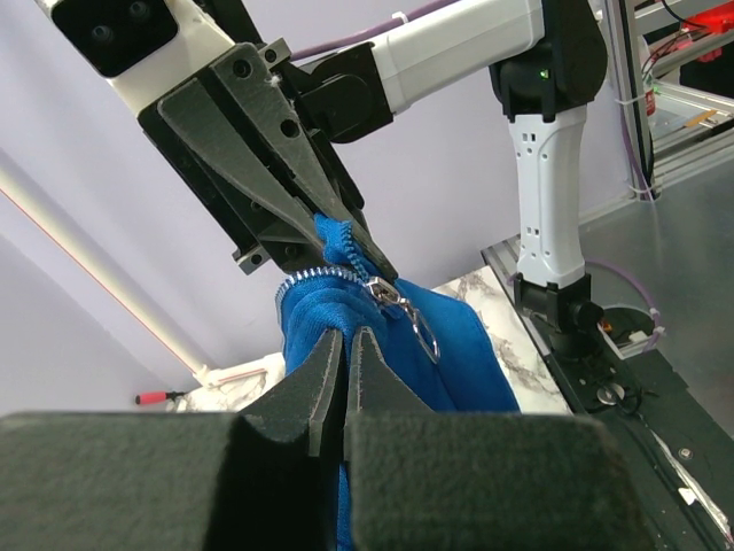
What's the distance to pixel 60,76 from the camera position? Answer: 64.7 centimetres
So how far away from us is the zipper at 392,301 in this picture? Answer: 18.3 centimetres
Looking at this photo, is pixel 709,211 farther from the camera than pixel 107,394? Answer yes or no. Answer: no
